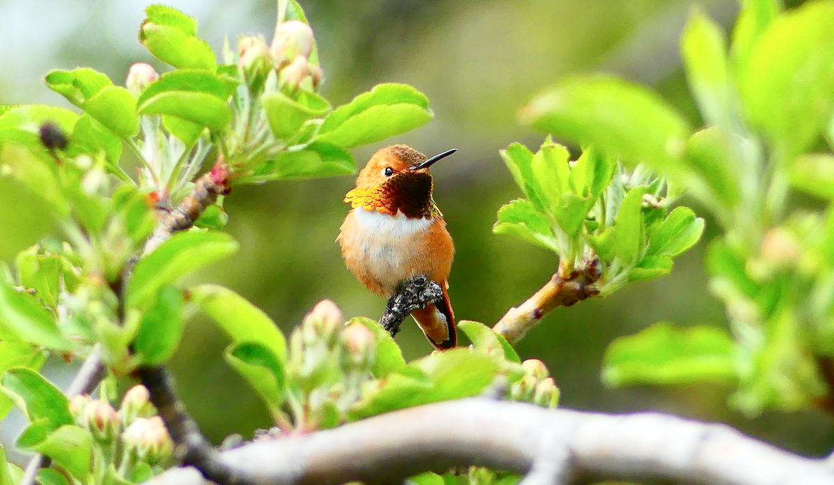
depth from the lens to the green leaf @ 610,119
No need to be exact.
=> 32 cm
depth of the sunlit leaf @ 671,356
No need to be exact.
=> 32 cm
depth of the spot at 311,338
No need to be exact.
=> 37 cm
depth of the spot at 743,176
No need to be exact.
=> 32 cm
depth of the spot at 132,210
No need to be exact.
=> 35 cm
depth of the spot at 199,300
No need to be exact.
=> 36 cm
